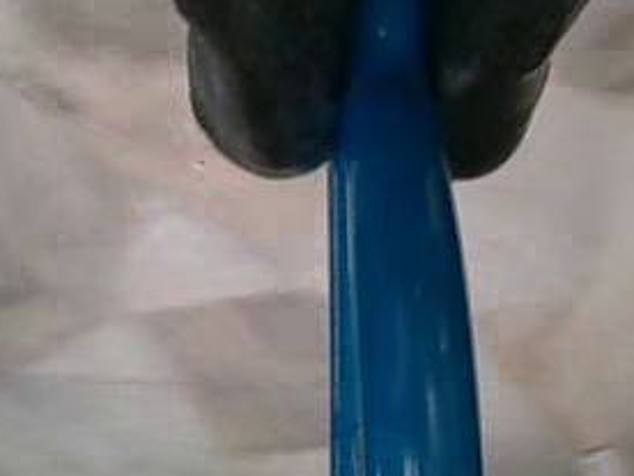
Prompt: In this image, which is closer: the spot at pixel <58, 152> or the spot at pixel <423, 192>?
Response: The spot at pixel <423, 192>.

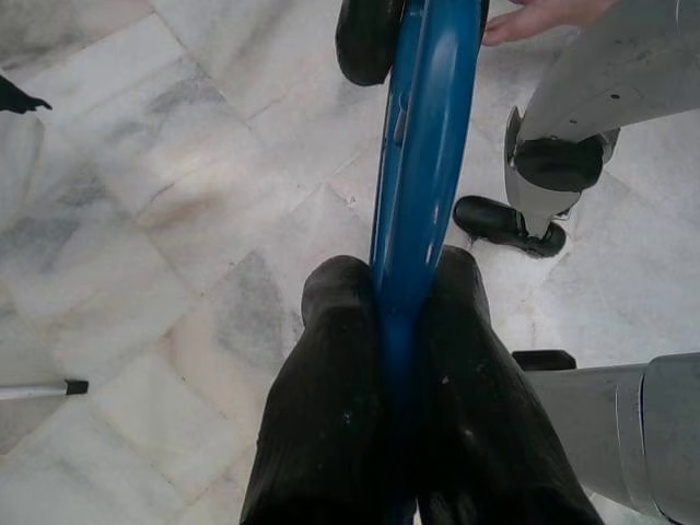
Prompt: In this image, which is closer: the spot at pixel <380, 46> or the spot at pixel <570, 223>?
Response: The spot at pixel <380, 46>.

